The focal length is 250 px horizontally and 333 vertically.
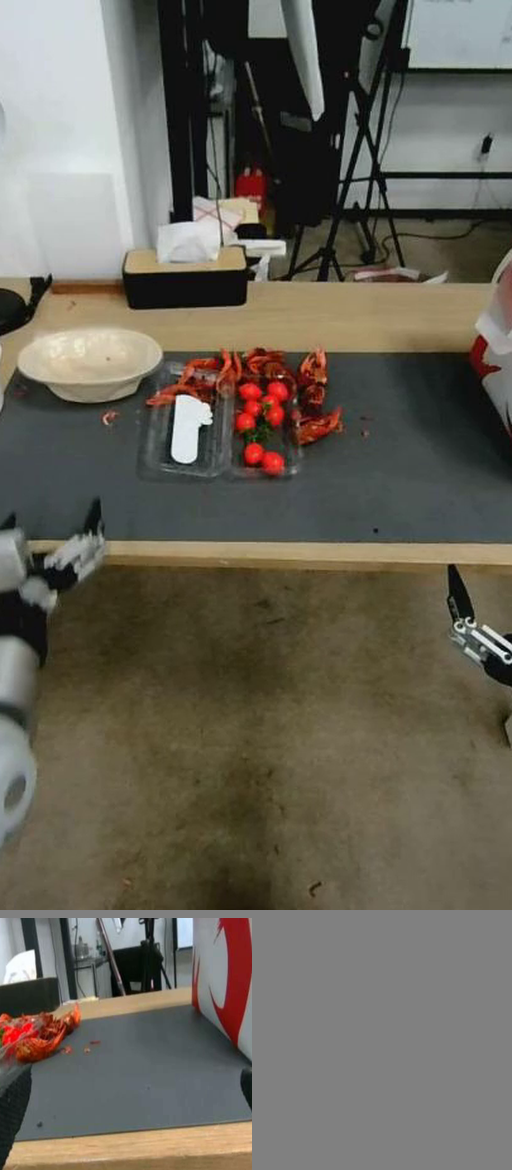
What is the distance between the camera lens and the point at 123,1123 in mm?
208

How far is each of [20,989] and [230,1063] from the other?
642 millimetres

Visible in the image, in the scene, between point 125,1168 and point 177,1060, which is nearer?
point 125,1168

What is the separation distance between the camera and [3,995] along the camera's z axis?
73.9cm

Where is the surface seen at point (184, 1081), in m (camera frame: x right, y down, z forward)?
(0.060, 0.029, 0.261)

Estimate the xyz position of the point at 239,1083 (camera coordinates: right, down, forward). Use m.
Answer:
(0.106, 0.028, 0.238)

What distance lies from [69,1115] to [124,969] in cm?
261.4

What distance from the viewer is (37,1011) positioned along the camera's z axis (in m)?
0.755

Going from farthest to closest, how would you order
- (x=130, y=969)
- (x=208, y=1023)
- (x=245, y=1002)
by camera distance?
(x=130, y=969)
(x=208, y=1023)
(x=245, y=1002)

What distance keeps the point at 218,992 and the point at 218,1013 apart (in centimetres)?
2.2

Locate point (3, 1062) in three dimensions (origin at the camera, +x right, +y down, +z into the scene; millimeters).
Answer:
(-176, 20, 353)

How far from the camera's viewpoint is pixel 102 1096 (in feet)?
0.839

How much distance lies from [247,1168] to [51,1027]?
0.380 m

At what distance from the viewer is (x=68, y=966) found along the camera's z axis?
1426 mm

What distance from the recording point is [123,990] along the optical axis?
8.725 ft

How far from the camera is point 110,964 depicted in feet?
8.654

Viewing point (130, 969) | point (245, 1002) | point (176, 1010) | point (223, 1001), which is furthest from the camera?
point (130, 969)

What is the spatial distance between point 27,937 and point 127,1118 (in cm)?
90.1

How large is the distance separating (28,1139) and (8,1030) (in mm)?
271

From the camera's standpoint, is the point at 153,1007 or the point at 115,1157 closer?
the point at 115,1157

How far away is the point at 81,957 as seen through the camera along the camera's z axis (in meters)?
1.933

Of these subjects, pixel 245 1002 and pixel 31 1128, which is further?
pixel 245 1002

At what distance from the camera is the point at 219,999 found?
1.155ft
